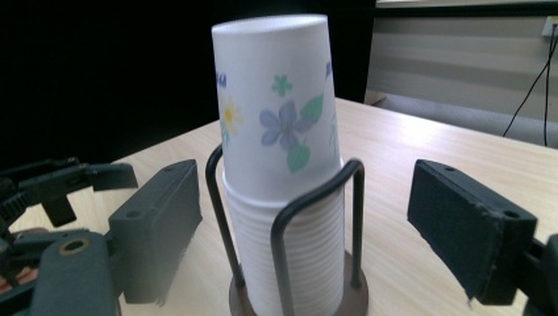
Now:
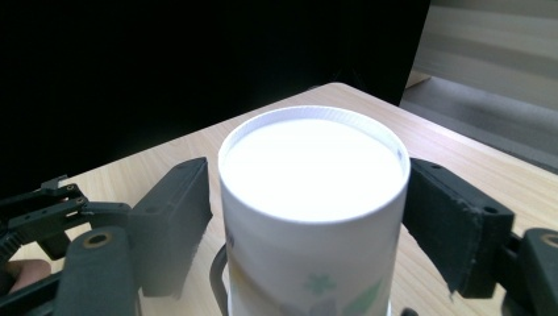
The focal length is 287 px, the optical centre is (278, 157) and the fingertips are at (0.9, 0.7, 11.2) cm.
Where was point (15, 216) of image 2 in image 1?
[24, 179]
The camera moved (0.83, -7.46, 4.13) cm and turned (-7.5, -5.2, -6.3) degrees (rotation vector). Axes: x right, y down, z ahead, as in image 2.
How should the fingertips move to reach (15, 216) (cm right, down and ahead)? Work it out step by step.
Same point in image 1: (24, 179)
Lens distortion: small
Corrected for the turn = (24, 179) rotated by (7.5, 5.2, 6.3) degrees = (67, 116)
Shift in y = 116 − 216 = -100 px
Pixels from centre = 116 − 157 = -41 px
Depth = (focal length × move down − pixels from centre × move ahead) ÷ shift = (287 × (-7.46) − (-41) × 4.13) ÷ (-100) = (-2141.02 − (-169.33)) ÷ (-100) = -1971.69 ÷ (-100) = 19.7 cm
Right of the camera ≈ -18.2 cm
Down from the camera ≈ 4.1 cm
From the fingertips = (right, down, depth) − fingertips = (-18.2, 4.1, 19.7) − (0.9, 0.7, 11.2) = (-19.1, 3.4, 8.5) cm
Between the fingers? no
